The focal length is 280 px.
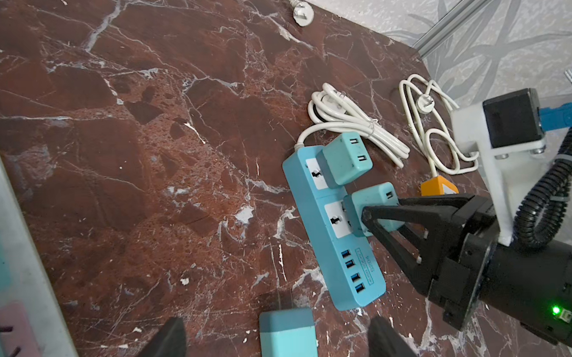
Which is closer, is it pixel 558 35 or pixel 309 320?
pixel 309 320

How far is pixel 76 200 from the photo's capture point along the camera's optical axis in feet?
0.674

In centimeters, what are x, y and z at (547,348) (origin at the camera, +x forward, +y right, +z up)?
(47.6, 41.5, -25.3)

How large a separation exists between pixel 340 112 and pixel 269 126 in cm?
10.8

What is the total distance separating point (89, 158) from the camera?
8.70 inches

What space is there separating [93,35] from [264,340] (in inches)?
11.82

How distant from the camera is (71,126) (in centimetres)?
22.2

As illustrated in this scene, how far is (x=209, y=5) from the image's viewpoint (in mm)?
371

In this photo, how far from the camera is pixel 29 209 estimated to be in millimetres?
188

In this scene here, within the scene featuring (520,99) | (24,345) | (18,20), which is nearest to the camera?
(24,345)

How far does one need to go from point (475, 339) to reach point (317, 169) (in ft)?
1.012

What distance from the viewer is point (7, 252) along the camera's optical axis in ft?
0.500

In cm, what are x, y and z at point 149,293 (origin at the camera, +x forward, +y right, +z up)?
(20.8, -10.1, -7.9)

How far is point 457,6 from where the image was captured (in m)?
0.677

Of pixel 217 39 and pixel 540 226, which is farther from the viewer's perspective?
pixel 217 39

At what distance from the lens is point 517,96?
0.595 ft

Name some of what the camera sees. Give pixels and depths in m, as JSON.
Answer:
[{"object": "blue strip", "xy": [333, 266], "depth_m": 0.286}, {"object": "white strip", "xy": [12, 217], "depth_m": 0.159}]

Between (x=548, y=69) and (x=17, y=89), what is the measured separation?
2.697ft
